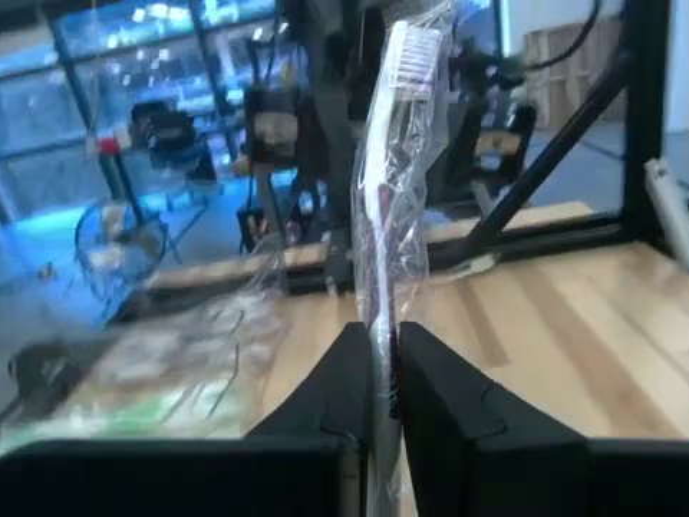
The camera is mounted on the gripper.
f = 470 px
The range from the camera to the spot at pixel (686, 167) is 298.0cm.
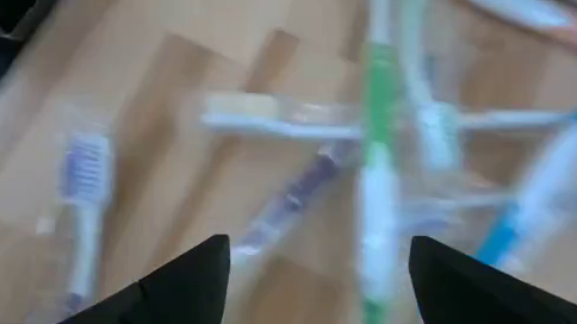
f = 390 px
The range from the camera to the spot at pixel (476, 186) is 18.1cm.
